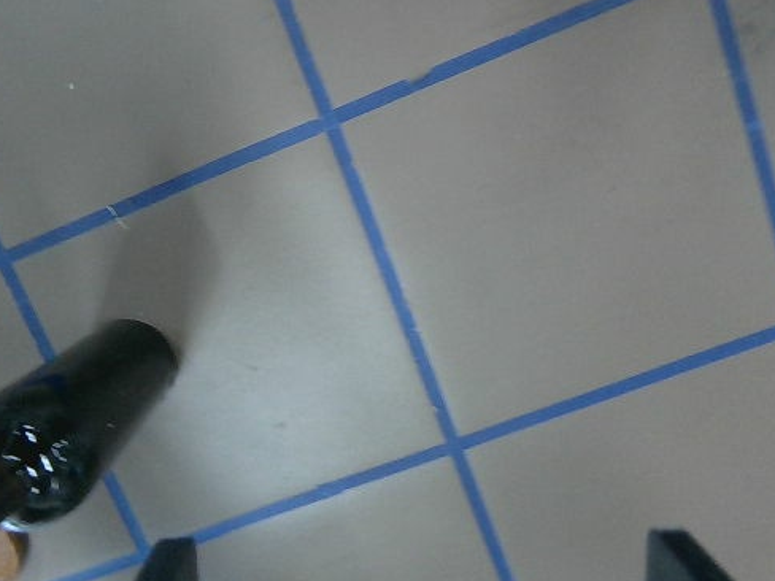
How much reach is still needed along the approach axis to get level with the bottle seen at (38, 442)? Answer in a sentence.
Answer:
To be level with the bottle seen at (38, 442), the gripper must still advance 7.1 in.
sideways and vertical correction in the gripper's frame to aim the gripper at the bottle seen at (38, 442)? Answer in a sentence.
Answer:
In the gripper's own frame, pointing the fingers straight at the bottle seen at (38, 442) calls for a shift of 6.4 in left and 1.3 in down.
